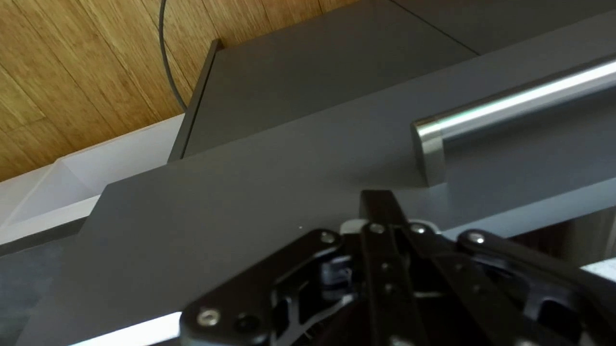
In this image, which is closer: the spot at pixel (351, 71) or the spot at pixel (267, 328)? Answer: The spot at pixel (267, 328), by the look of it.
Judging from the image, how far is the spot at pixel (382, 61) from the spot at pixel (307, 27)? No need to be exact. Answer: 0.34 m
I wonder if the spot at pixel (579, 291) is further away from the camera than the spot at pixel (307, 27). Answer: No.
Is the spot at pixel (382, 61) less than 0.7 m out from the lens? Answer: Yes.
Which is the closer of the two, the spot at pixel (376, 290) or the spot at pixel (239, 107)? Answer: It's the spot at pixel (376, 290).
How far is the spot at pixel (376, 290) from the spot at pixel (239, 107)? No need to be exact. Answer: It comes to 0.51 m.
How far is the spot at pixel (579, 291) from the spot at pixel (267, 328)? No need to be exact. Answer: Around 0.08 m, point to point.
